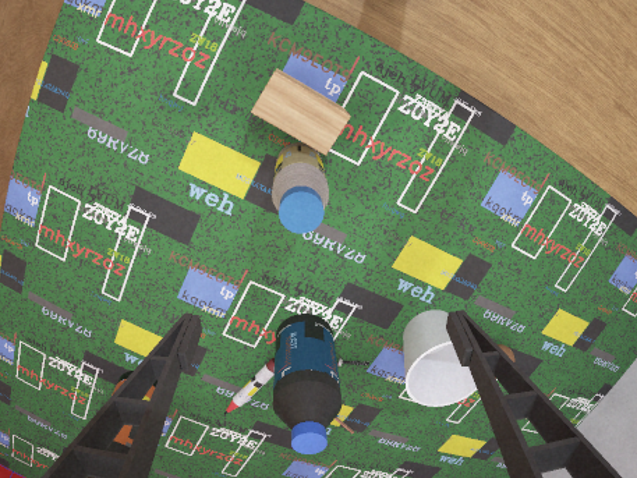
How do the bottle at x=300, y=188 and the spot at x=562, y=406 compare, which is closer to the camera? the bottle at x=300, y=188
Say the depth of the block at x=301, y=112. 33.5 centimetres
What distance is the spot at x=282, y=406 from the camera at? 37.6 centimetres
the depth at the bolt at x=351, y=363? 50.2 centimetres
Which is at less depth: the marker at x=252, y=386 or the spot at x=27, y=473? the marker at x=252, y=386
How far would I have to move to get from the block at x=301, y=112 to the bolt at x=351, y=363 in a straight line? 30.0 centimetres
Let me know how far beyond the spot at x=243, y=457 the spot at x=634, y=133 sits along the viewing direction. 47.5 centimetres
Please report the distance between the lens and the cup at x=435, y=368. 48.7 centimetres
